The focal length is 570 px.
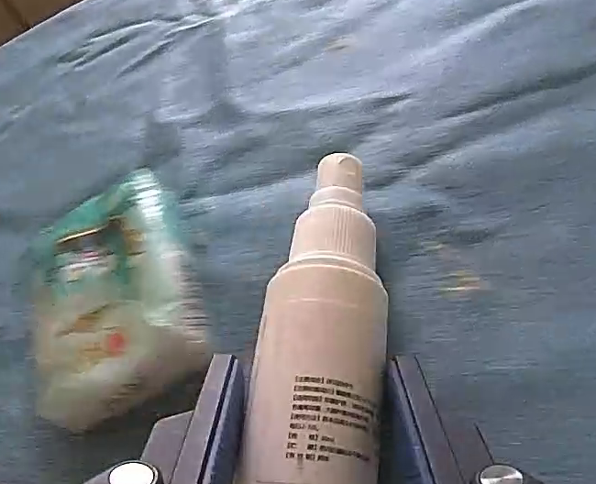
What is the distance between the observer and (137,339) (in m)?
0.148

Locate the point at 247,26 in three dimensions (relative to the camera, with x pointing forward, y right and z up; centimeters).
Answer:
(26.5, -2.6, 10.7)

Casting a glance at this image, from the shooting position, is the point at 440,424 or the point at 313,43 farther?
the point at 313,43

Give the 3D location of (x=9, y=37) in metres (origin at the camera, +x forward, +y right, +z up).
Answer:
(1.402, -0.839, 0.587)

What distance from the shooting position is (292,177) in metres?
0.191

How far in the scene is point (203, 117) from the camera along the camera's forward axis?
232 millimetres

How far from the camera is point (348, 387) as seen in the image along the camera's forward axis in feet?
0.371

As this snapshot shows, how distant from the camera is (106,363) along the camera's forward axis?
0.147 m

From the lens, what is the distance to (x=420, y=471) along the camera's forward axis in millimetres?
83

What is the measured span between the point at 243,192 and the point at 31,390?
10.5 cm

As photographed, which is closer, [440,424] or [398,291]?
[440,424]

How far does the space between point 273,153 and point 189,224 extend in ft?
0.129

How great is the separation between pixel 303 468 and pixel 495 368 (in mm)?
55

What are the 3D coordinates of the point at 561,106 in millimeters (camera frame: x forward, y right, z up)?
(166, 86, 44)

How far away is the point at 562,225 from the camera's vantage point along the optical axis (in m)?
0.143

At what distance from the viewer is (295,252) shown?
0.459 ft

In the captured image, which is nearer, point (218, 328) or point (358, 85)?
point (218, 328)

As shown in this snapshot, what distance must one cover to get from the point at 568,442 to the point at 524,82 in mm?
121

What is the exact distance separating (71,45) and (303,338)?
316 mm

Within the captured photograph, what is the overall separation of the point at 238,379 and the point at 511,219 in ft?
0.286

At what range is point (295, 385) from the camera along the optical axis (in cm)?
11.2

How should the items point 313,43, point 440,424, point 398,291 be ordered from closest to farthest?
1. point 440,424
2. point 398,291
3. point 313,43

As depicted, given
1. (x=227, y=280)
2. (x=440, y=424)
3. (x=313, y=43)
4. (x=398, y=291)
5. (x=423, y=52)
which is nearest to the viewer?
(x=440, y=424)
